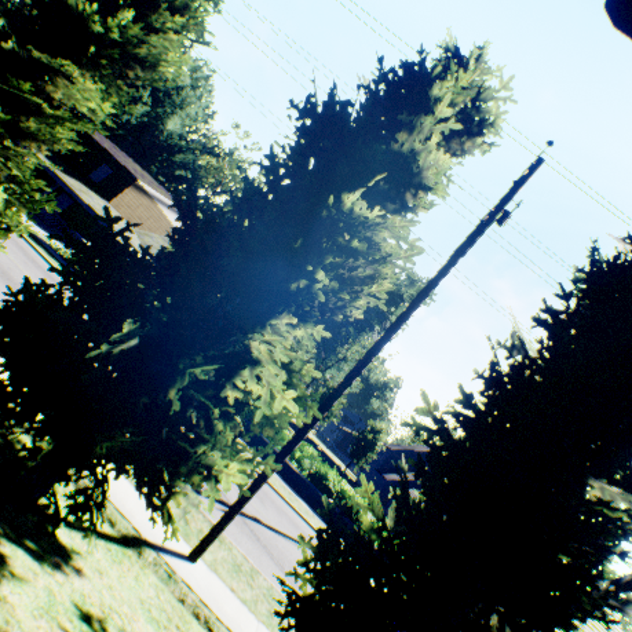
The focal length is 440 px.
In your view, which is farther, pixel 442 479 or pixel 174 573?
pixel 174 573

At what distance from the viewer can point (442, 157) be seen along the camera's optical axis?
652 cm

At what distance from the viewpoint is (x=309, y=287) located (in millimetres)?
6226

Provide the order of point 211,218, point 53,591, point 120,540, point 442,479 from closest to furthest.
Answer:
point 53,591
point 442,479
point 211,218
point 120,540

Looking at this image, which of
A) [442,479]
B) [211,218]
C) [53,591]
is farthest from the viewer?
[211,218]

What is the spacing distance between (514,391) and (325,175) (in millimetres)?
4849

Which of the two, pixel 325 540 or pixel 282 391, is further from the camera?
pixel 282 391

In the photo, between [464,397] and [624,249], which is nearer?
[464,397]

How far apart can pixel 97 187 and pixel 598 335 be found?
39538 mm

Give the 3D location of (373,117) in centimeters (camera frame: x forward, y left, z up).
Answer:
(745, -104, 356)

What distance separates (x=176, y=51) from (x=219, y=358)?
6402mm

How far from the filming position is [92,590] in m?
6.42

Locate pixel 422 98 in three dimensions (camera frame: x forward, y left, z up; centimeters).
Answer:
(663, -171, 353)

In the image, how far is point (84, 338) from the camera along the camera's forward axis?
5277 mm

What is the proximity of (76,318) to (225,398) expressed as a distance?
247 cm

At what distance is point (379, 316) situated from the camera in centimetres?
7802

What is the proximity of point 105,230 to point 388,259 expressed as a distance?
414 cm

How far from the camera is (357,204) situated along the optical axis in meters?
6.76

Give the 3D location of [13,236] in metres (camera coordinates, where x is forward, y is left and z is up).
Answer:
(20.86, 13.26, 3.72)

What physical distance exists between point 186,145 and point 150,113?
5599 millimetres

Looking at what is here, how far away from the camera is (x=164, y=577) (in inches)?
314

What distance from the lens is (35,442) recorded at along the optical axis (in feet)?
18.1

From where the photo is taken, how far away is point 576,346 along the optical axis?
632 cm
